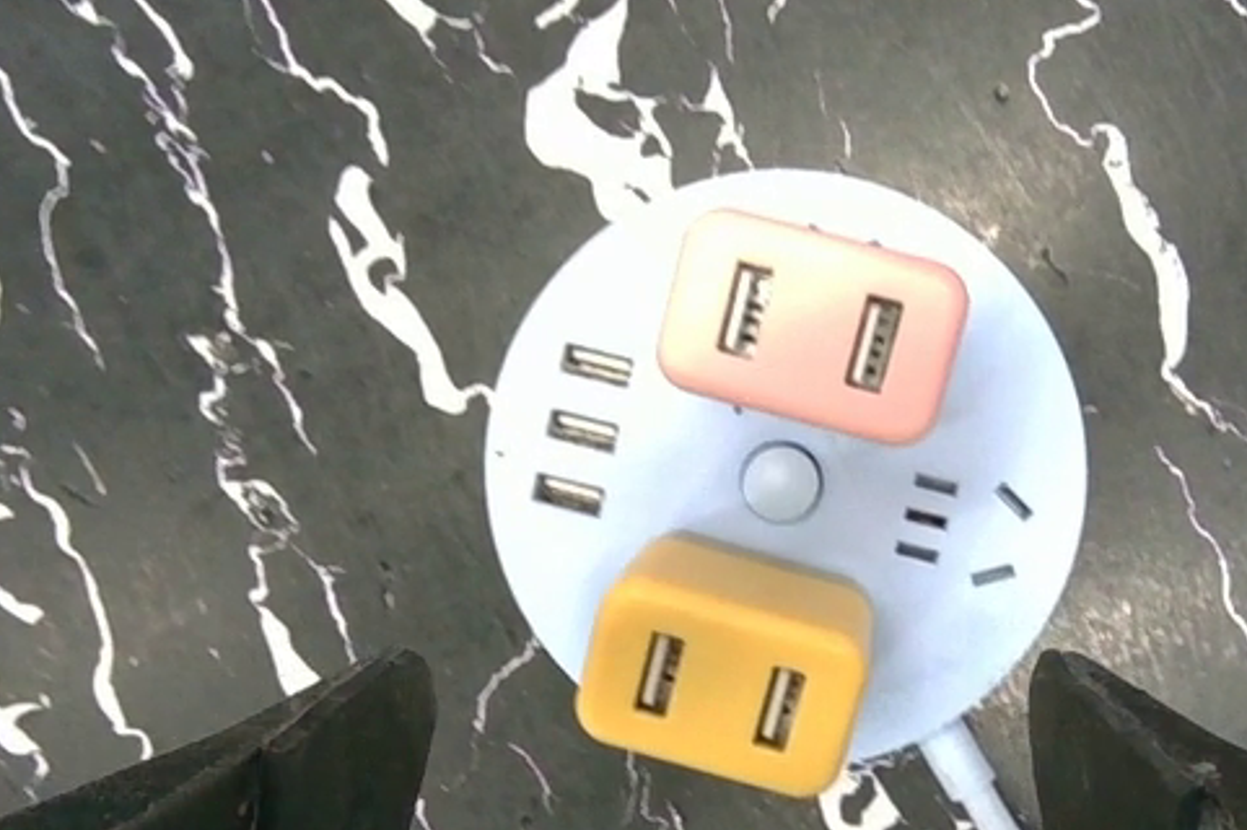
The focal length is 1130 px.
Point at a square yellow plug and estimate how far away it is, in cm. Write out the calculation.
Pixel: (727, 662)
Opposite edges: (594, 626), (862, 700)
Apparent size = sqrt((862 - 594)^2 + (700 - 626)^2) = 278 px
Physical size ≈ 4.0 cm
Depth = focal length * physical size / apparent size = 1130 * 4.0 / 278 = 16.3 cm
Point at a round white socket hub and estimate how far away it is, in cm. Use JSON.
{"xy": [1033, 465], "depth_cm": 19.9}
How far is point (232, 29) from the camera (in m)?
0.223
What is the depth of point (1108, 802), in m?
0.114
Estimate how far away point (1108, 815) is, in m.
0.114
